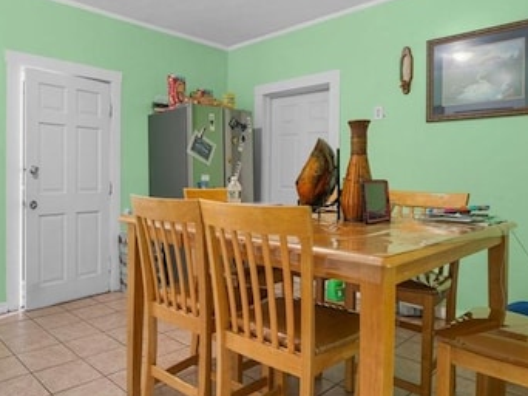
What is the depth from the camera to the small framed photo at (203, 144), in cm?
388.4
